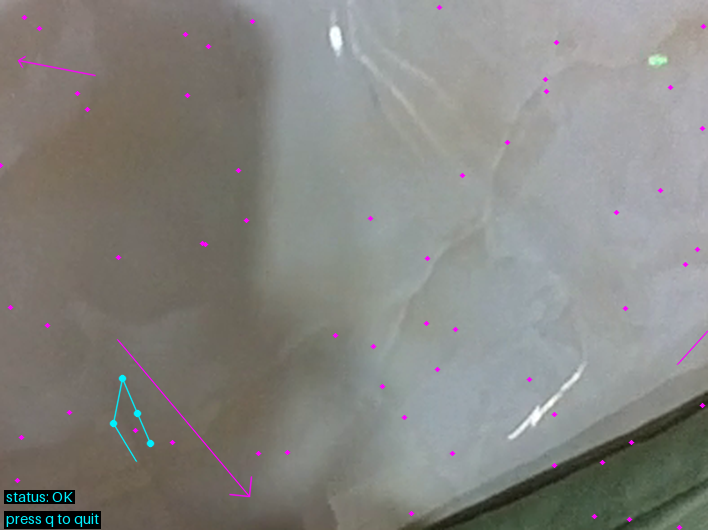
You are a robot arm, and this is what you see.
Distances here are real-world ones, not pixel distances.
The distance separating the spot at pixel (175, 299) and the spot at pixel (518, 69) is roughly 5.9 centimetres.
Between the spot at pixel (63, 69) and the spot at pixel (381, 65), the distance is 4.0 centimetres.
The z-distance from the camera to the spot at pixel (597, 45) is 9.0 centimetres.
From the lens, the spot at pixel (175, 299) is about 7.6 centimetres away.
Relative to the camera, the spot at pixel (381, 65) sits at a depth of 7.8 centimetres.
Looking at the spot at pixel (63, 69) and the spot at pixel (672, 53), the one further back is the spot at pixel (672, 53).
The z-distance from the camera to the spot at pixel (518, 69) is 8.5 centimetres.
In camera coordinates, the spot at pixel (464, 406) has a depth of 9.8 centimetres.
